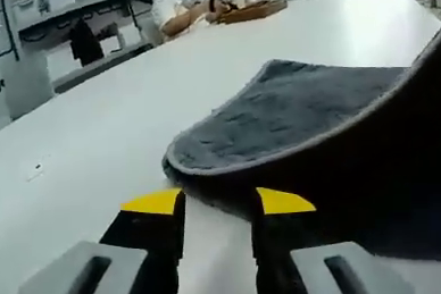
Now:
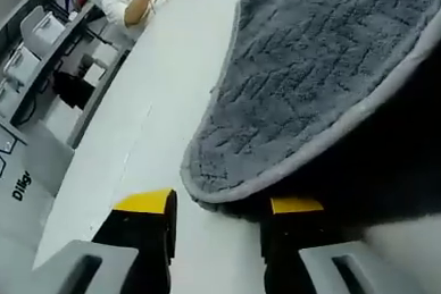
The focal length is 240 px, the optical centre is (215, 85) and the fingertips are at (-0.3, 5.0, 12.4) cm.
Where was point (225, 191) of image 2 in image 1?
[198, 169]
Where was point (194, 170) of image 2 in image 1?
[179, 149]
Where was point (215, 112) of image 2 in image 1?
[209, 122]
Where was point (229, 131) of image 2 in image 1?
[214, 137]
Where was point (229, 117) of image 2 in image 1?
[217, 129]
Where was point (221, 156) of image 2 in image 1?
[202, 149]
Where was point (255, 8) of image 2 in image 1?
[277, 73]
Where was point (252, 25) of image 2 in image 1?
[268, 83]
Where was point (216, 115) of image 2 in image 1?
[209, 124]
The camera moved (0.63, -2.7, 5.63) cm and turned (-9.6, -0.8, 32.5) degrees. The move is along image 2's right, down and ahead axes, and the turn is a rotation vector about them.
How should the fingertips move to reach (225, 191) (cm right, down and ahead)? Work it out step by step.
Same point in image 1: (198, 169)
Lens distortion: small
Without the rotation = (198, 169) rotated by (9.6, 0.8, -32.5) degrees = (237, 123)
Shift in y = 123 − 191 = -68 px
Pixels from centre = 123 − 85 = 38 px
Depth = (focal length × move down − pixels from centre × move ahead) / shift = (240 × (-2.7) − 38 × 5.63) / (-68) = (-648 − 213.94) / (-68) = -861.94 / (-68) = 12.7 cm
Right of the camera ≈ 0.6 cm
Down from the camera ≈ 6.0 cm
Offset = (right, down, depth) − fingertips = (0.6, 6.0, 12.7) − (-0.3, 5.0, 12.4) = (0.9, 1.0, 0.3) cm
Between the fingers? yes
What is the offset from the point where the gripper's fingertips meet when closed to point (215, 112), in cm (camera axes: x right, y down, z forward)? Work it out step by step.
Same point in image 1: (209, 122)
Lens distortion: small
Without the rotation = (209, 122) rotated by (9.6, 0.8, -32.5) degrees = (222, 80)
Shift in y = 80 − 112 = -32 px
Pixels from centre = 80 − 85 = -5 px
Depth = (focal length × move down − pixels from centre × move ahead) / shift = (240 × (-2.7) − (-5) × 5.63) / (-32) = (-648 − (-28.15)) / (-32) = -619.85 / (-32) = 19.4 cm
Right of the camera = (x − centre x) × depth / focal length = (215 − 215) × 19.4 / 240 = 0.0 cm
Down from the camera = (y − centre y) × depth / focal length = (112 − 85) × 19.4 / 240 = 2.2 cm
Offset = (right, down, depth) − fingertips = (0.0, 2.2, 19.4) − (-0.3, 5.0, 12.4) = (0.3, -2.8, 7.0) cm
Between the fingers? no
